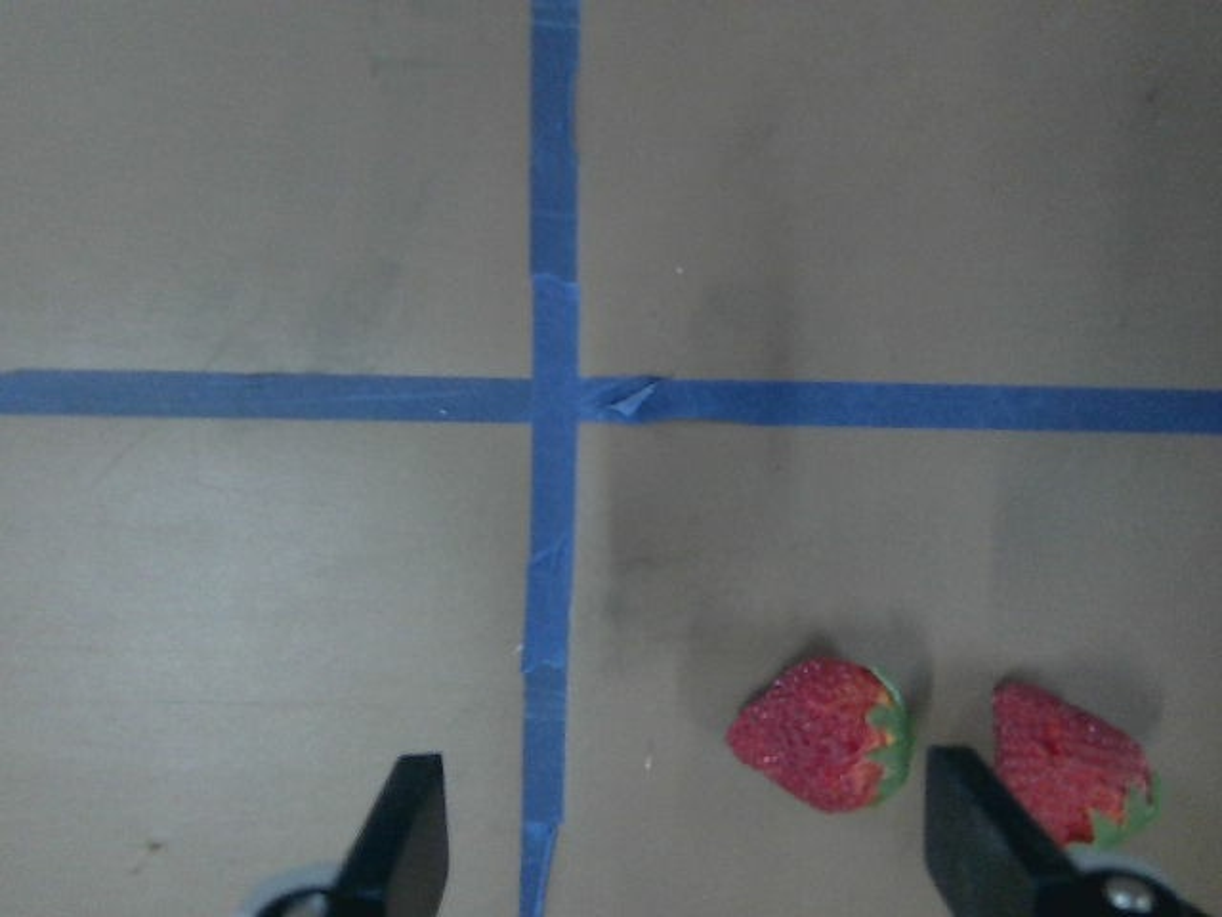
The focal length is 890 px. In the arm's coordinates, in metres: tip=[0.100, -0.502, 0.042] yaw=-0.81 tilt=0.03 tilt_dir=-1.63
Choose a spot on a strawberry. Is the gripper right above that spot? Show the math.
Strawberry: at (825, 730)
Spot straight below the gripper: (663, 684)
Gap right in the image ≈ 0.032 m
Gap up in the image ≈ -0.001 m
Image right, in the arm's axes = (cos(yaw), sin(yaw)) = (cos(-0.81), sin(-0.81)) = (0.689, -0.724)
Image up, in the arm's axes = (-sin(yaw), cos(yaw)) = (0.724, 0.689)
Move = gap right * image right + gap up * image up = 0.032 * (0.689, -0.724) + (-0.001) * (0.724, 0.689) = (0.021, -0.024) m
New position = tip + move = (0.100, -0.502) + (0.021, -0.024) = (0.121, -0.526) m
Length of the move = sqrt(0.021^2 + (-0.024)^2) = 0.032 m
Lined up (within 0.02 m)? 0.032 >= 0.02, so no
